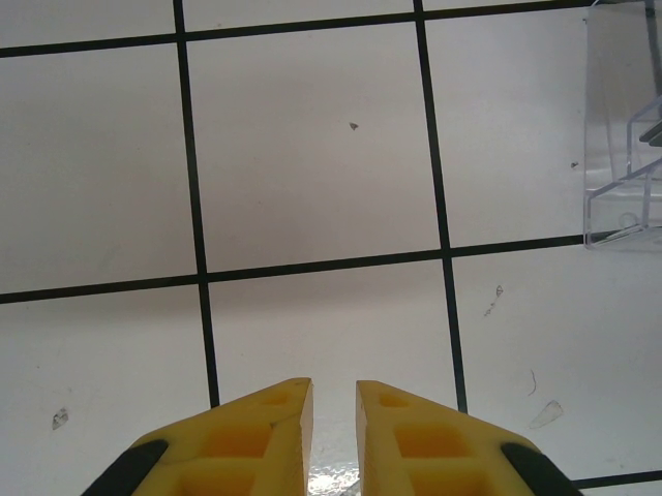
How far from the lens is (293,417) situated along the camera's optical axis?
0.071 m

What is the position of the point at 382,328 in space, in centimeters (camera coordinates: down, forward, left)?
(3.2, 16.6, -2.2)

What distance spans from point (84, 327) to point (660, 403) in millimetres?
238

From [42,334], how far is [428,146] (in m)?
0.175

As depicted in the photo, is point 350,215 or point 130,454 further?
point 350,215

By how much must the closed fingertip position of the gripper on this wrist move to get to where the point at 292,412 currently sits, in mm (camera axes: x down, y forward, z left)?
(-5, -20, 8)

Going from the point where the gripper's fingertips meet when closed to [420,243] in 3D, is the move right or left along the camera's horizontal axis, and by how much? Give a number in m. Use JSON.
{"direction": "right", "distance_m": 0.036}

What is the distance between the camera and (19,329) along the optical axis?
16.3 centimetres

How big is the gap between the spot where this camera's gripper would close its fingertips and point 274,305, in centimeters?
7.6

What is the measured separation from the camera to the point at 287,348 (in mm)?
165

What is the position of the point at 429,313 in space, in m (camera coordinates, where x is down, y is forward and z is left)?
(0.026, 0.167, -0.041)

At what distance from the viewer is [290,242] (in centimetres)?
16.6

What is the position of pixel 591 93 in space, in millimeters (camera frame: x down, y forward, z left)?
(-66, 171, -110)

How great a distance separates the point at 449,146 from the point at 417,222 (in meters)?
0.035

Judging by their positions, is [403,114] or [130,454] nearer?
[130,454]

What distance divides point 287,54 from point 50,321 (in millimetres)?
146

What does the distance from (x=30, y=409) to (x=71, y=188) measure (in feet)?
0.297

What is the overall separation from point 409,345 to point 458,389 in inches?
1.07

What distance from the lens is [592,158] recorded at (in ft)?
0.557

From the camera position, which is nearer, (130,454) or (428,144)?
(130,454)

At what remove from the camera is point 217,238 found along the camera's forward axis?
16.6cm

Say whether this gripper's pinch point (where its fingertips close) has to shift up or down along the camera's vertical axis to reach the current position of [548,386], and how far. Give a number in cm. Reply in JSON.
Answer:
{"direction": "down", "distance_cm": 2.2}

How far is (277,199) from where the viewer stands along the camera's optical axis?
6.57 inches

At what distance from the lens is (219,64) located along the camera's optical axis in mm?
168

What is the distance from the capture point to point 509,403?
166 mm
